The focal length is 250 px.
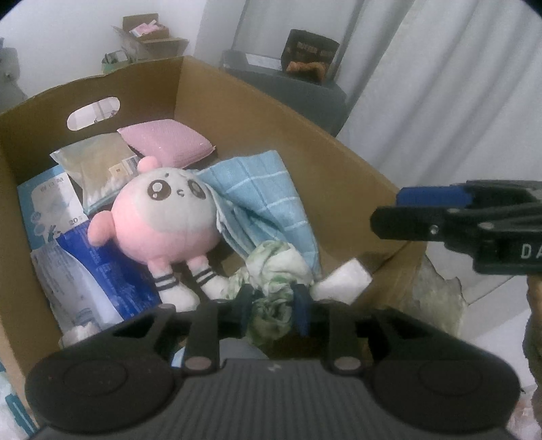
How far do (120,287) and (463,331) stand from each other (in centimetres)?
128.8

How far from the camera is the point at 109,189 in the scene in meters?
0.206

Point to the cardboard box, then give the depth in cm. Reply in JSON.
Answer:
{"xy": [305, 135], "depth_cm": 23.7}

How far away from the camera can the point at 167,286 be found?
164mm

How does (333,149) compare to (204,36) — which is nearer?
(333,149)

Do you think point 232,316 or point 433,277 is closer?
point 232,316

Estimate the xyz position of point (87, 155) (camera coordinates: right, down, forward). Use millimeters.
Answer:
(-207, -84, 213)

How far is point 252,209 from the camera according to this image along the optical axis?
22.5 cm

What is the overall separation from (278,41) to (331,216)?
1.353 metres

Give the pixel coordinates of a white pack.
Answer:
(346,279)

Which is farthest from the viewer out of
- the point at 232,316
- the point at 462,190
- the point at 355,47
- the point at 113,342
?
the point at 355,47

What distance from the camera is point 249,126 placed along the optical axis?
0.274m

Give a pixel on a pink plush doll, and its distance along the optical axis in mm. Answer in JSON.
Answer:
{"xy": [166, 220], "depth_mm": 161}

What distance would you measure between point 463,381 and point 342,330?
0.147ft

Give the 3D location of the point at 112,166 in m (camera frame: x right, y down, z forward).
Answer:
(-0.168, -0.067, 0.215)

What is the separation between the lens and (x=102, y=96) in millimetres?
223

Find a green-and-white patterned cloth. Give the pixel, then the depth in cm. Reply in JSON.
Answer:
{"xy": [276, 267], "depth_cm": 15.0}

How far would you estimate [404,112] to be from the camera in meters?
0.874

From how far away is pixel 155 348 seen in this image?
63mm

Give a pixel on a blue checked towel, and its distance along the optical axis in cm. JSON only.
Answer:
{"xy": [257, 196], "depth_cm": 22.1}

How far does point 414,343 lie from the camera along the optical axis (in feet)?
0.209

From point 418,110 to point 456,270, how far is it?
75.9cm
